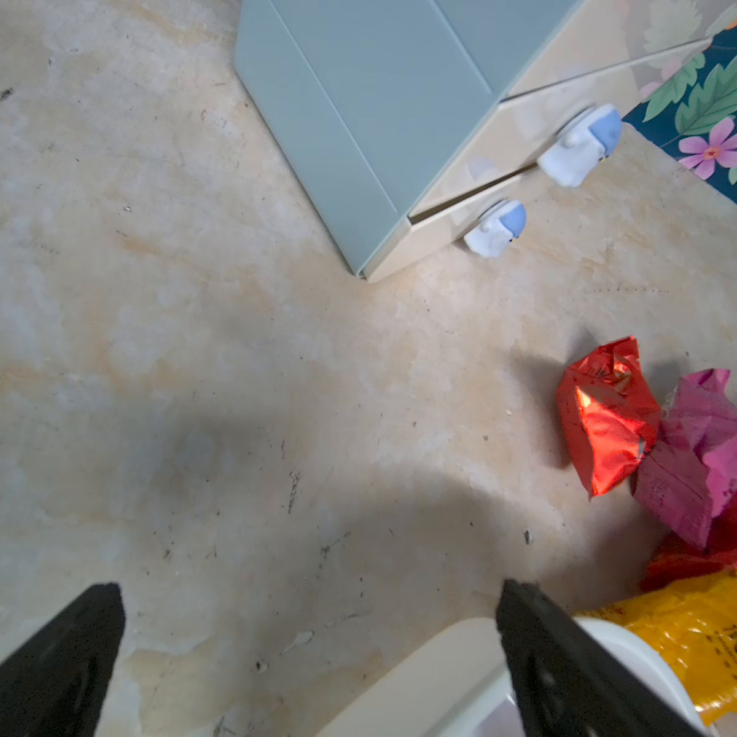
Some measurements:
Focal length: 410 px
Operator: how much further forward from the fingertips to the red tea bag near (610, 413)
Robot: 111 mm
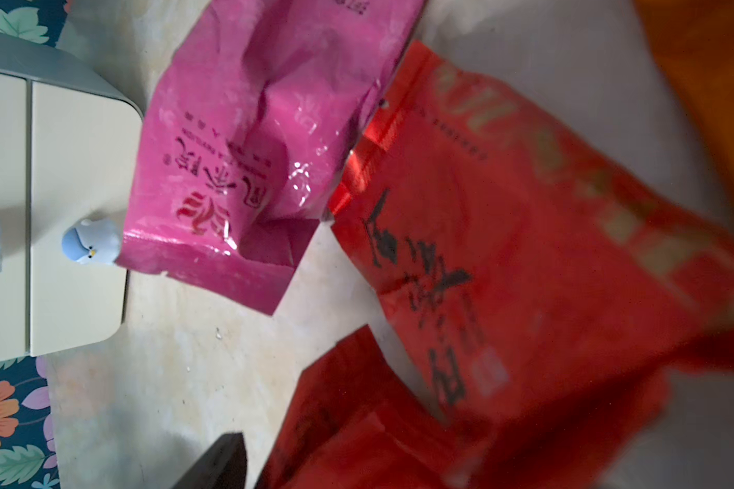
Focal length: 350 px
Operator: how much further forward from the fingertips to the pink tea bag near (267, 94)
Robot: 38 mm
